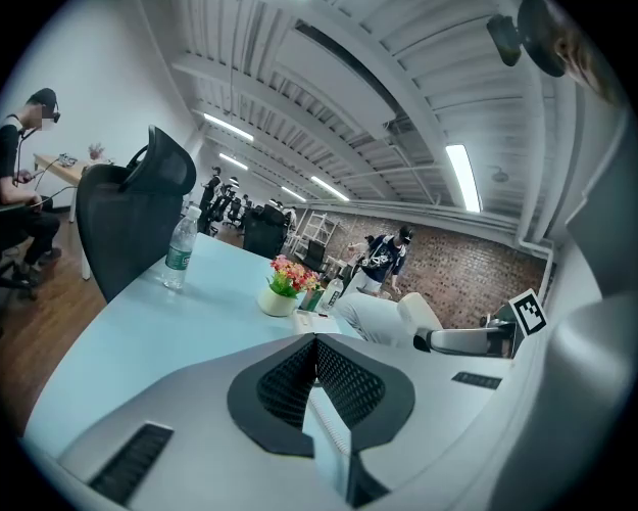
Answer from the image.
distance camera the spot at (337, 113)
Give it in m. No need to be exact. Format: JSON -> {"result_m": 1.5}
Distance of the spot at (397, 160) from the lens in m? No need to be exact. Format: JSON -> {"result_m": 2.4}
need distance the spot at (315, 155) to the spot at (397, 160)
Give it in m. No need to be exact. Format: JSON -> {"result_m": 2.1}
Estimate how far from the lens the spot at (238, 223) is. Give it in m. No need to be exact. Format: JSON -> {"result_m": 4.9}
